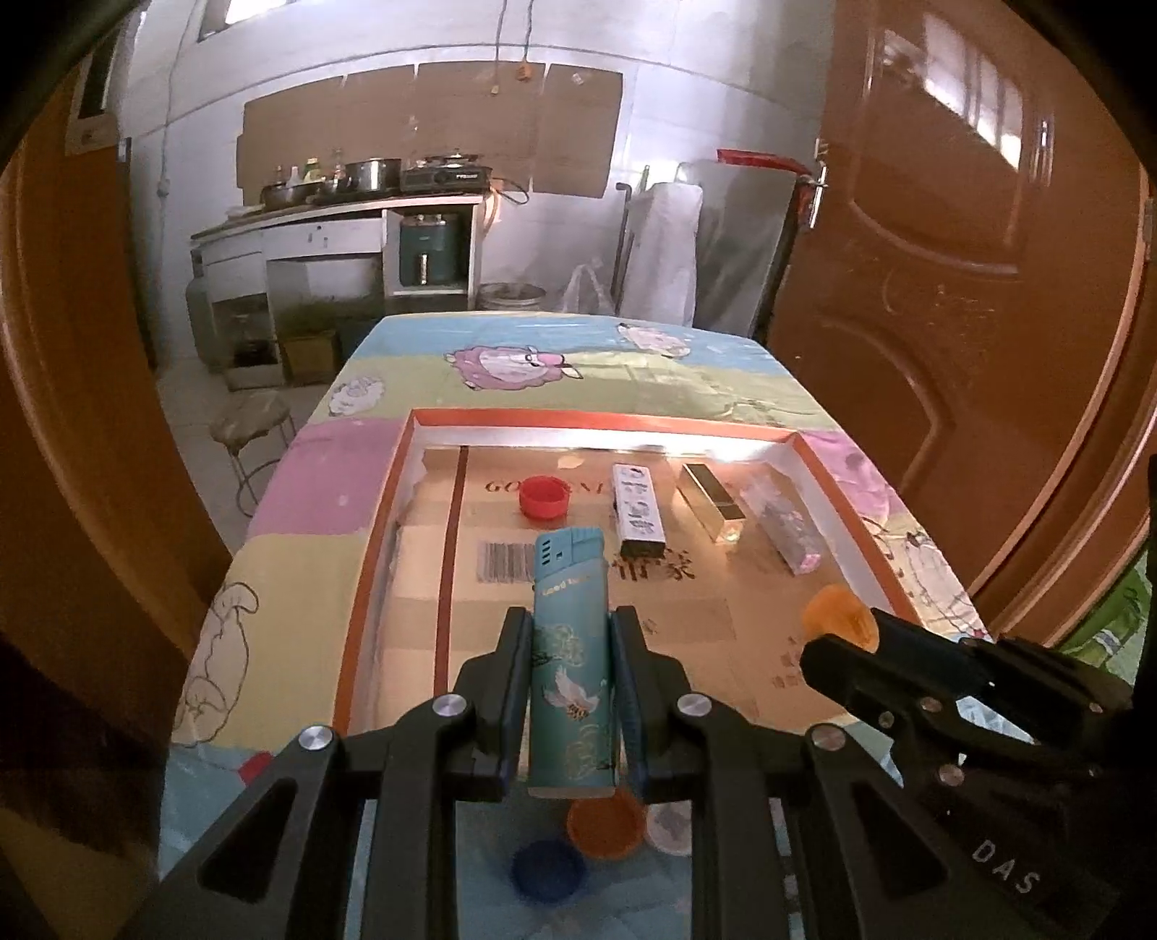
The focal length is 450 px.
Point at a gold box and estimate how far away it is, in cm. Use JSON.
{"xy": [705, 494], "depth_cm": 27.1}
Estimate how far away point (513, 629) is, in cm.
11.0
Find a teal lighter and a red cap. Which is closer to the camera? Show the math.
Teal lighter: at (572, 709), depth: about 10.5 cm
Red cap: at (544, 497), depth: about 25.6 cm
Depths: 10.5 < 25.6
Closer to the camera: teal lighter
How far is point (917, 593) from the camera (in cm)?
25.4
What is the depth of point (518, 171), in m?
1.513
